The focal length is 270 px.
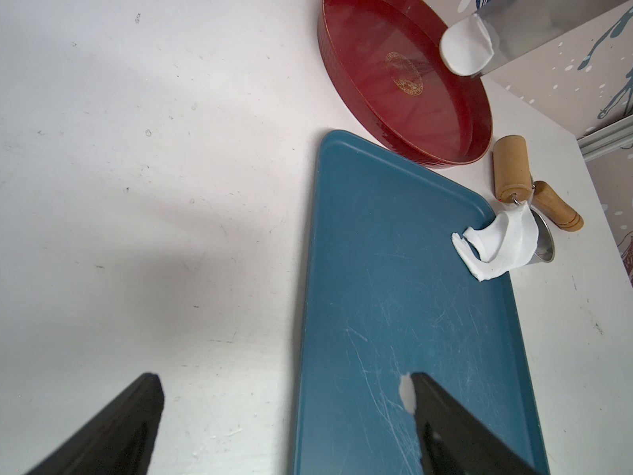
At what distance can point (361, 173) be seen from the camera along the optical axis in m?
0.286

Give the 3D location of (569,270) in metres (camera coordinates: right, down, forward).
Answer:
(0.393, 0.047, 0.466)

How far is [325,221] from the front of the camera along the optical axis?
241mm

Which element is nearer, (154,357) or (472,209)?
(154,357)

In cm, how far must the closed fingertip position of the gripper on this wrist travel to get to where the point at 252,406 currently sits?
10.2

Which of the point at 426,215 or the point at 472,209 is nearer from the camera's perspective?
the point at 426,215

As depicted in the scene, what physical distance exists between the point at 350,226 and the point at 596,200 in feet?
2.188

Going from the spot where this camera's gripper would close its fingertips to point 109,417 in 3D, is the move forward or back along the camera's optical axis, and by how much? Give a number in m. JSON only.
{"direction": "back", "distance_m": 0.032}

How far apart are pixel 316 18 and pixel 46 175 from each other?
0.342m

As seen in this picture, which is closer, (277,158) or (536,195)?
(277,158)

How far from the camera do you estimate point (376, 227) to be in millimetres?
272

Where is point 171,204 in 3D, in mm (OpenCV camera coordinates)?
(-106, -23, 184)

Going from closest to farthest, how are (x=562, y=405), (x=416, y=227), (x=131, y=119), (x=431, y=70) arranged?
(x=131, y=119)
(x=416, y=227)
(x=562, y=405)
(x=431, y=70)

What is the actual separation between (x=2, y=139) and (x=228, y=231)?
148mm

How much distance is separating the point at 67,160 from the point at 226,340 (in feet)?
0.504

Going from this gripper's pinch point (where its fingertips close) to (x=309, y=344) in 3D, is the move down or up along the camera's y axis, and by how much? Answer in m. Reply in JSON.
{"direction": "down", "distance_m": 0.025}

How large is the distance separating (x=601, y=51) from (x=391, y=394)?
72.5 cm

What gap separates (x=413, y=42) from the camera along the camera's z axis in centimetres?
44.3

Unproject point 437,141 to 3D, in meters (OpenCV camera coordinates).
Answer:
(0.164, -0.125, 0.385)

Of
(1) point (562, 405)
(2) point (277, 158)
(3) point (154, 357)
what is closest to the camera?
(3) point (154, 357)

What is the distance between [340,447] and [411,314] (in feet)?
0.398

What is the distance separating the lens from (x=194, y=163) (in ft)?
0.661

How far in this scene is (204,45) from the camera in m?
0.239

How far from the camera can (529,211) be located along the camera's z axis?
351 millimetres

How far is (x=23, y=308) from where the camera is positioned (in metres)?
0.129

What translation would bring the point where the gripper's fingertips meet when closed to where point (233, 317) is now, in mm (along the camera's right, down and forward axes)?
(-49, 4, 88)

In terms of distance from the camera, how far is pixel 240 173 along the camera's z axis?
0.720 feet
